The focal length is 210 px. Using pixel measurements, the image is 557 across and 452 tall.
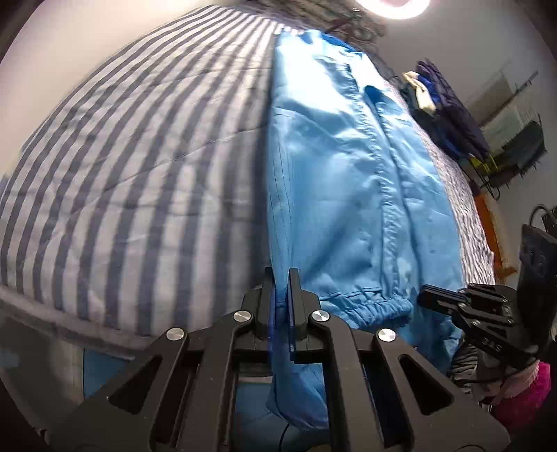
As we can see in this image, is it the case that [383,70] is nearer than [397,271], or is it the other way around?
[397,271]

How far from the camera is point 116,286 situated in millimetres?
98

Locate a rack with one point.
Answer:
[518,149]

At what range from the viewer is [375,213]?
0.20 m

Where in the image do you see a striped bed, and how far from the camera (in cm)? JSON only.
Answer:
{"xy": [139, 167], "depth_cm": 13.2}

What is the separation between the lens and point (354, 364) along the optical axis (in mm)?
51

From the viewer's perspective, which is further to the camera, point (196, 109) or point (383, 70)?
point (383, 70)

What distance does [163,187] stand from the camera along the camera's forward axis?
0.14m

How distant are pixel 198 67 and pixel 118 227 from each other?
0.715 ft

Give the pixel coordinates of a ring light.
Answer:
(388,8)

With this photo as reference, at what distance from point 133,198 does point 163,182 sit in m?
0.03

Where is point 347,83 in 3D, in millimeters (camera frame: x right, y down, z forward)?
(118, -240, 305)

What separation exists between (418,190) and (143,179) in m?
0.32

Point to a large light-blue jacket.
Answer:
[348,181]

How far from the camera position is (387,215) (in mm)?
211

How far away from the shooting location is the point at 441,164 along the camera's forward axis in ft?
1.45

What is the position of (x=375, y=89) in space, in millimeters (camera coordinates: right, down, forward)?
(189, -261, 336)

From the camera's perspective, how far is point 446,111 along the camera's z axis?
0.40 m

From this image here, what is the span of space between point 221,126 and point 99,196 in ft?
0.40

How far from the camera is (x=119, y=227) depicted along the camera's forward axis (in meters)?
0.11

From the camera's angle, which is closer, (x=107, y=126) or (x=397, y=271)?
(x=107, y=126)
